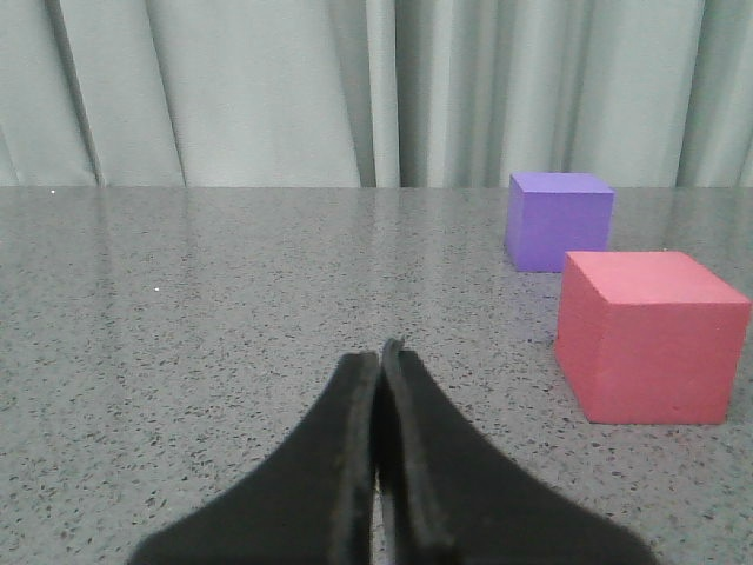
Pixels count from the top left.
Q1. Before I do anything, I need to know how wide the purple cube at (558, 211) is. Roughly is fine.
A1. approximately 72 mm

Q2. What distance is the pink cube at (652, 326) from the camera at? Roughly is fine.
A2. approximately 237 mm

